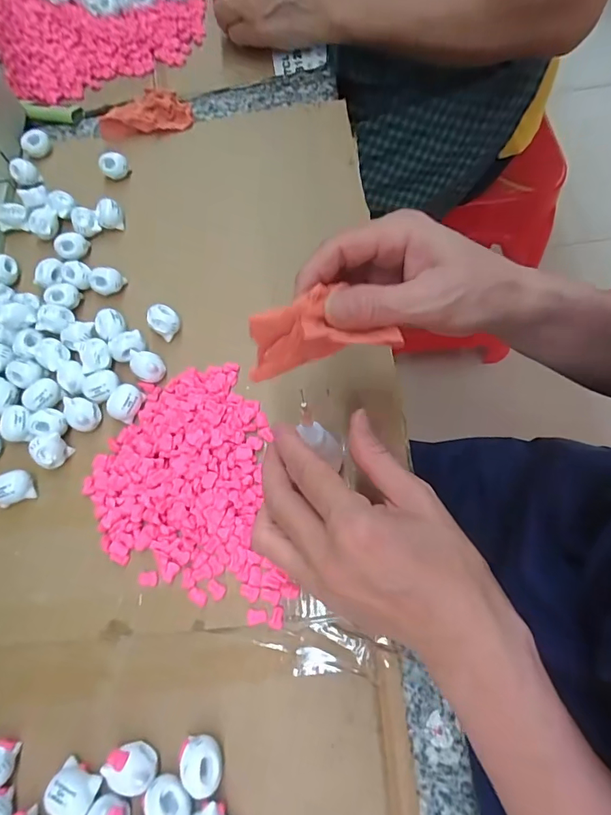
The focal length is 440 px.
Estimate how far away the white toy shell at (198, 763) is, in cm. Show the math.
Opposite edges: (201, 734), (201, 801)
Physical size ≈ 3.6 cm
Apparent size = 801 - 734 = 67 px
Distance from the camera = focal length · physical size / apparent size = 440 · 3.6 / 67 = 23.6 cm
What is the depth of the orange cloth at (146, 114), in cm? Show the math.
Opposite edges: (99, 121), (192, 109)
Physical size ≈ 9.4 cm
Apparent size = √((192 - 99)² + (121 - 109)²) = 94 px
Distance from the camera = focal length · physical size / apparent size = 440 · 9.4 / 94 = 44.0 cm
